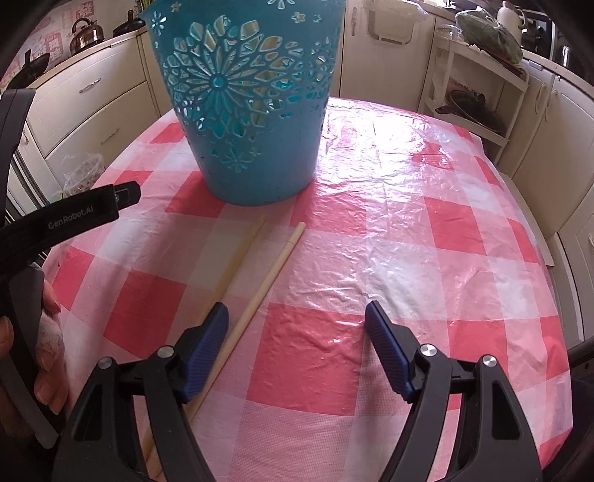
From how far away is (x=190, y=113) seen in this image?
0.106m

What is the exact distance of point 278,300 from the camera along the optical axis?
0.128 meters

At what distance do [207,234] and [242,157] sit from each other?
2.41 inches

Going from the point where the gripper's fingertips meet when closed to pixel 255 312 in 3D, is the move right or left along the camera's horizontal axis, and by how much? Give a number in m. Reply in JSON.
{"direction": "left", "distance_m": 0.025}

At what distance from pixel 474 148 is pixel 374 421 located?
1.196 feet

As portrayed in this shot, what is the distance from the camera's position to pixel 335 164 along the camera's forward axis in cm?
20.2

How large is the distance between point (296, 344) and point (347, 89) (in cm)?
107.1

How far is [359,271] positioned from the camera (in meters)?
0.138

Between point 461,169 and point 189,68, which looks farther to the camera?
point 461,169

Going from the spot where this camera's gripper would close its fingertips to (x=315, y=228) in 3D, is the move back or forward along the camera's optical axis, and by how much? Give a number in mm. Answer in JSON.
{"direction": "forward", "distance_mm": 30}

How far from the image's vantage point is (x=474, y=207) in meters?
0.171

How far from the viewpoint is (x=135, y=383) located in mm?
57

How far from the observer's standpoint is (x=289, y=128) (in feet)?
0.403

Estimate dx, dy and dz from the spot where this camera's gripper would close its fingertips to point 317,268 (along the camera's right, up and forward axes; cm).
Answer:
(1.2, 2.4, 1.1)

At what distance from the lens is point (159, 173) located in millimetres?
201

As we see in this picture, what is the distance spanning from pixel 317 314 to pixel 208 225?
0.102m

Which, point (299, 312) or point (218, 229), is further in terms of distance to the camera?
point (218, 229)

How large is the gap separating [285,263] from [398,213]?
0.098m

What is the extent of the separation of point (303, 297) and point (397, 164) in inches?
6.62

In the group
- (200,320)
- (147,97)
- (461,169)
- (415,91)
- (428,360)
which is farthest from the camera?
(147,97)

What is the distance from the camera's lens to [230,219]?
16.5 centimetres

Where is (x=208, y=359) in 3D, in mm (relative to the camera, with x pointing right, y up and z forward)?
(-38, -48, 84)

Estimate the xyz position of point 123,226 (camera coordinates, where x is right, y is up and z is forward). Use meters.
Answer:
(-0.156, 0.020, 0.161)

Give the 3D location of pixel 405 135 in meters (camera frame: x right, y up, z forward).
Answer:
(0.137, 0.142, 0.239)

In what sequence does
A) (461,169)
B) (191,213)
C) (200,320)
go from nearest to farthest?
(200,320), (191,213), (461,169)

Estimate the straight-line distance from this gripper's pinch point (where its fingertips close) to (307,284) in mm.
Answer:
16

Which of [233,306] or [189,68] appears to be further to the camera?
[233,306]
